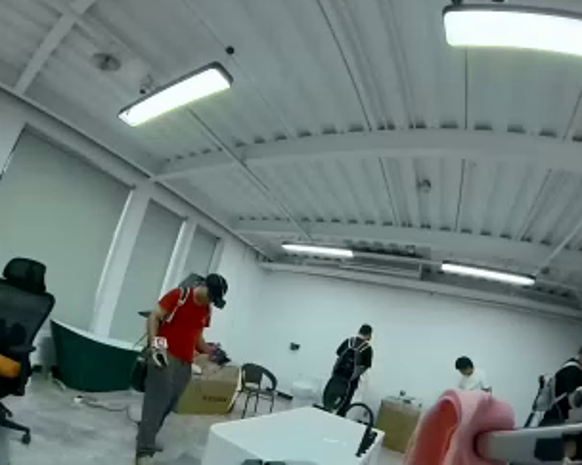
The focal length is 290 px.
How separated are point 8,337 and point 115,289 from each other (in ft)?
6.54

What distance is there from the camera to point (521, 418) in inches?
125.37

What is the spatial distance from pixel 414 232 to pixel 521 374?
2.84 metres

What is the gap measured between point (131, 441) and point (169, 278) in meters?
2.63

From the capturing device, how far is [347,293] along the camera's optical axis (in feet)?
16.55

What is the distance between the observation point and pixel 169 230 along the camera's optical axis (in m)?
4.11

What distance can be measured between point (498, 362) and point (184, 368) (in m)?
4.58

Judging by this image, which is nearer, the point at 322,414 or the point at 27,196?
the point at 322,414

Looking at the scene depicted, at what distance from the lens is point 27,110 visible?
2363 millimetres

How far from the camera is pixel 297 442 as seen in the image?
1.33 metres

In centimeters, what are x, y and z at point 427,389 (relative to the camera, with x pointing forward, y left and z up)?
(390.0, -223.7, -233.8)

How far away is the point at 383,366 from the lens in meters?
4.31

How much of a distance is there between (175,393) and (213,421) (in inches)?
46.05

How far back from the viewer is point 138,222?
358.7 cm

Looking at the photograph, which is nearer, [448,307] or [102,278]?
[102,278]

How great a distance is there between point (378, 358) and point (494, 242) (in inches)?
99.31

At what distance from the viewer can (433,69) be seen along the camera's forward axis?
5.836 feet

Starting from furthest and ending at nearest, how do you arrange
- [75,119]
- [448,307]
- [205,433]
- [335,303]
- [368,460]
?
1. [335,303]
2. [448,307]
3. [75,119]
4. [205,433]
5. [368,460]

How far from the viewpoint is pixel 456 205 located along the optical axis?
3.07 m

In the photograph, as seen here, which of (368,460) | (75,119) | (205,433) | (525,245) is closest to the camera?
(368,460)

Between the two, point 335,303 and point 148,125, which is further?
point 335,303

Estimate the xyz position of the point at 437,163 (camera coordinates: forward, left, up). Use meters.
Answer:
(2.603, -1.320, 0.669)

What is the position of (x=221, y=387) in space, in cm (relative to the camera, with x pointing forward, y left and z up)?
(289.7, 79.5, -174.8)
